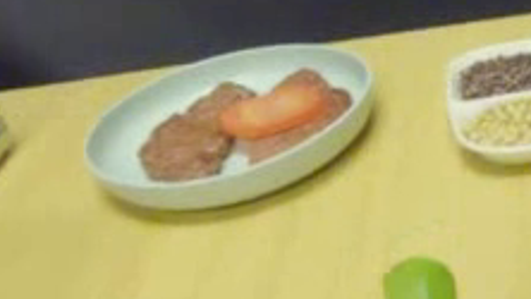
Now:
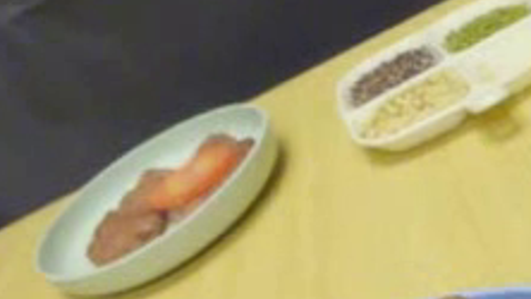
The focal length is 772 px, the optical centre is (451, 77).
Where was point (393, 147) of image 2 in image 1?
[492, 158]
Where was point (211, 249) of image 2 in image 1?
[272, 198]
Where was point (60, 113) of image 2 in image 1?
out of view
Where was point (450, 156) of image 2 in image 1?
out of view
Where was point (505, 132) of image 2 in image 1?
out of view
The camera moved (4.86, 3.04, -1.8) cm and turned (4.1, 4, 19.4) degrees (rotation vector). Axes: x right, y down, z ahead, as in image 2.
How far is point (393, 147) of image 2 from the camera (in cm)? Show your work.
Match in image 1: (492, 158)
Lens distortion: too large to triangulate
Depth by eye: about 45.0 cm
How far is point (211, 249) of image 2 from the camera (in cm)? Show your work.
Match in image 1: (272, 198)
Lens distortion: too large to triangulate
Depth by eye: about 44.5 cm
